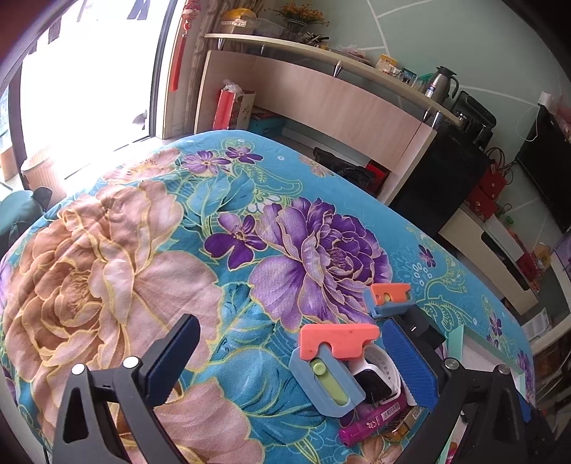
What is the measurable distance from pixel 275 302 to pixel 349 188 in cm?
28.4

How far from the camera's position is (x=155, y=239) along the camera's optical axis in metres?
0.192

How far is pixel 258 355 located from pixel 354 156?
5.163 ft

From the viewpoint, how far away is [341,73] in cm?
109.5

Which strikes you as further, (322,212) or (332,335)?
(322,212)

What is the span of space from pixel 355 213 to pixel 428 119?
1241mm

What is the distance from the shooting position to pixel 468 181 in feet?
2.836

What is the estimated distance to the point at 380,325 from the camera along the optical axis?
0.733ft

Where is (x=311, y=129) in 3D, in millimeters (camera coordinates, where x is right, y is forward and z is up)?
(165, 1471, 931)

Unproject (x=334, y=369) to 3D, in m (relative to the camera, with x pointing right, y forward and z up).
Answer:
(0.036, 0.155, -0.094)

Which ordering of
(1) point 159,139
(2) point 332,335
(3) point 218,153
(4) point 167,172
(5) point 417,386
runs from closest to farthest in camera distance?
(5) point 417,386
(2) point 332,335
(4) point 167,172
(3) point 218,153
(1) point 159,139

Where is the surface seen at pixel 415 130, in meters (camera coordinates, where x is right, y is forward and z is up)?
(0.752, 1.004, 0.723)

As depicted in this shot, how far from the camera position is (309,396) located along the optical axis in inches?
5.73

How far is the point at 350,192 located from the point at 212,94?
122.6 centimetres

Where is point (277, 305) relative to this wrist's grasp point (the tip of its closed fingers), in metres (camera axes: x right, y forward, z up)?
(-0.011, 0.069, -0.015)

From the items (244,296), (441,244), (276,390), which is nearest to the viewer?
(276,390)

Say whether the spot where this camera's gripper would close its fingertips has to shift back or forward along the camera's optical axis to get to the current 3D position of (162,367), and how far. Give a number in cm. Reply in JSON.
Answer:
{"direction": "back", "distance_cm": 6.4}

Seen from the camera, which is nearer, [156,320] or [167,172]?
[156,320]

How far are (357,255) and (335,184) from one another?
163 mm

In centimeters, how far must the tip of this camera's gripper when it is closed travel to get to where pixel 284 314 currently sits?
6.9

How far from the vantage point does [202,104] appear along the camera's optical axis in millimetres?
1037

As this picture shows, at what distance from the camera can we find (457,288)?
0.308 m

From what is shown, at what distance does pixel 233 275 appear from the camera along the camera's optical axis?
0.205 m

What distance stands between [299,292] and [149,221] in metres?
0.177

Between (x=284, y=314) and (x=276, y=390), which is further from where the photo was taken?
(x=284, y=314)

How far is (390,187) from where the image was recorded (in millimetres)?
988

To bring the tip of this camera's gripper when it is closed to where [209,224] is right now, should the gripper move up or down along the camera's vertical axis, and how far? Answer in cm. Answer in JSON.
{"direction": "up", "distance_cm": 6.4}
